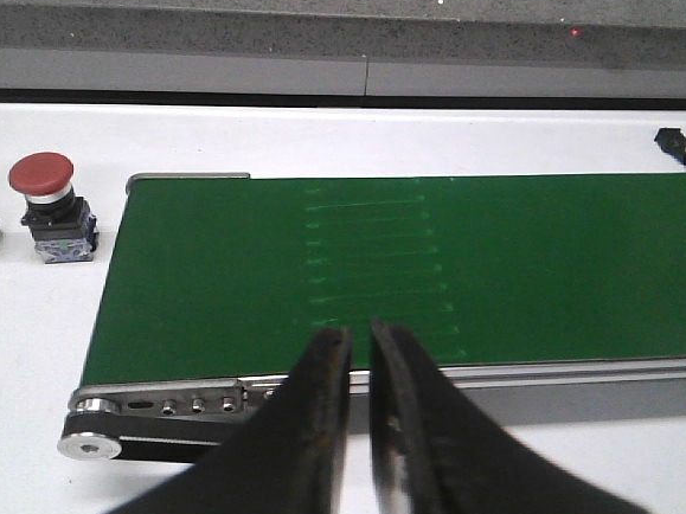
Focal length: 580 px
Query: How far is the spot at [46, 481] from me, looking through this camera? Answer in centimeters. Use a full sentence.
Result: The spot at [46, 481] has a depth from the camera of 32.8 cm.
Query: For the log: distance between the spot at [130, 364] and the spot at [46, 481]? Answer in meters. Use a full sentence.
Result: Taking depth into account, the spot at [130, 364] and the spot at [46, 481] are 0.091 m apart.
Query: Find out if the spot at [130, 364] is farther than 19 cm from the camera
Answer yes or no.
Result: Yes.
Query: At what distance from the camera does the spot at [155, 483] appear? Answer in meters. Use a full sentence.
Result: Along the camera's viewing axis, the spot at [155, 483] is 0.330 m out.
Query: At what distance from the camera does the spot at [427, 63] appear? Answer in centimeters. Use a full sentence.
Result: The camera is separated from the spot at [427, 63] by 53.4 cm.
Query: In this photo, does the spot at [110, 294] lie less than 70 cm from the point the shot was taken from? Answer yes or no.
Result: Yes.
